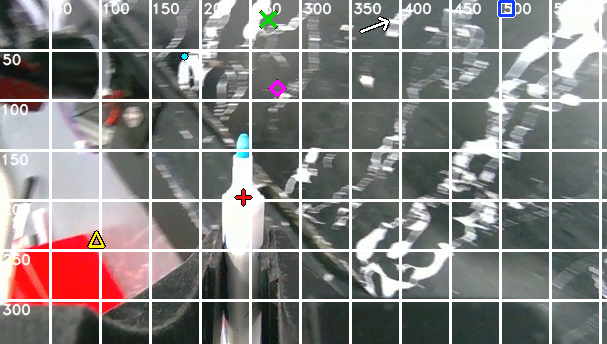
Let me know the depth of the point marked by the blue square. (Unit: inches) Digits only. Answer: 7.8
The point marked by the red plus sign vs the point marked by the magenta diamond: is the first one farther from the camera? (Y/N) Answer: N
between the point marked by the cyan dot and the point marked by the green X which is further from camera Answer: point marked by the cyan dot
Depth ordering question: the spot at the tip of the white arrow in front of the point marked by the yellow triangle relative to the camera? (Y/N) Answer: Y
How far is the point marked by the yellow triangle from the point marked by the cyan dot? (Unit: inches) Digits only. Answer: 10.4
